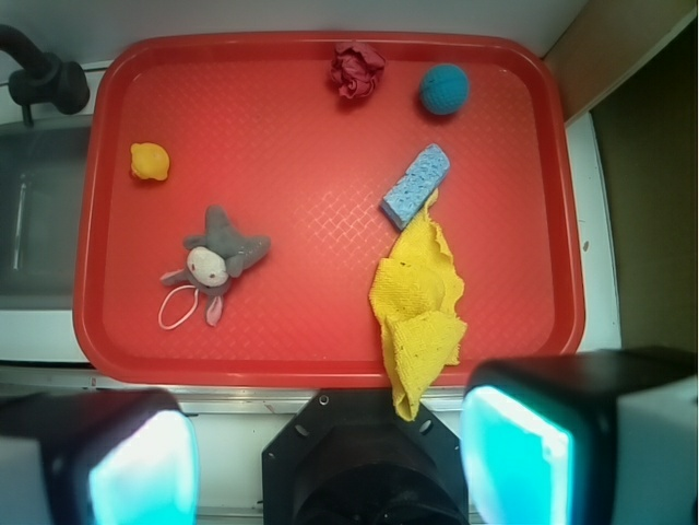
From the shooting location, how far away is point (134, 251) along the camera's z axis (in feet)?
0.958

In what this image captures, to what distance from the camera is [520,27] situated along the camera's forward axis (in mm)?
298

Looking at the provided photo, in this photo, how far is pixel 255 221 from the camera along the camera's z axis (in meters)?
0.294

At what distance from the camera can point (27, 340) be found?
28.9cm

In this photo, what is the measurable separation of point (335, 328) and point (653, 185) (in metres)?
0.272

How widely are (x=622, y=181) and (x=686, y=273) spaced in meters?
0.095

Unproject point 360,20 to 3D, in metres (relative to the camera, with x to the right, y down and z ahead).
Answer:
(0.025, -0.213, 0.299)

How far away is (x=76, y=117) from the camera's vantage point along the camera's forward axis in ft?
1.018

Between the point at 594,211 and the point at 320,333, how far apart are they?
25.8 centimetres

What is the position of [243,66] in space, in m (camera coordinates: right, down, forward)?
(-0.079, -0.178, 0.310)

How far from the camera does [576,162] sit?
0.304 m

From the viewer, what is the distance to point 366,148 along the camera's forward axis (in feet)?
0.989

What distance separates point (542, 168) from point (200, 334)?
0.317m

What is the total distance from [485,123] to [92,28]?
353mm

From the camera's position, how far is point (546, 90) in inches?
11.88

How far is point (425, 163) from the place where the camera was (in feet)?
0.923

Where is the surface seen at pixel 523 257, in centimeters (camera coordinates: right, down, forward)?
(15.8, -0.9, 29.2)

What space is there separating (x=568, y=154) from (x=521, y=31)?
0.118 m
